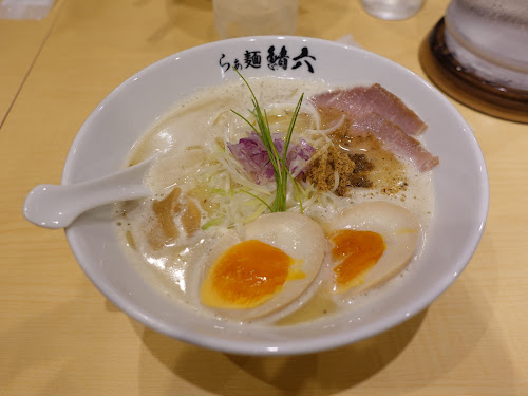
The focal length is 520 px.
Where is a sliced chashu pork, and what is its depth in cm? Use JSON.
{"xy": [372, 105], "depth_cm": 33.1}
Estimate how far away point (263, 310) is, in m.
0.239
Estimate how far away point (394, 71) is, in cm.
32.3
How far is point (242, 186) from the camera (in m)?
0.301
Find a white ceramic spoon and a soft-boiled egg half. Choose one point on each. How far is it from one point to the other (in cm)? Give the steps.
White ceramic spoon: pixel (83, 196), depth ≈ 25.7 cm
Soft-boiled egg half: pixel (263, 266), depth ≈ 25.0 cm
Difference in the image plane ≈ 9.5 cm
Depth difference = 25.7 - 25.0 = 0.7 cm
Straight-line distance = √(difference in the image plane² + depth difference²) = √(9.5² + 0.7²) = 9.5 cm
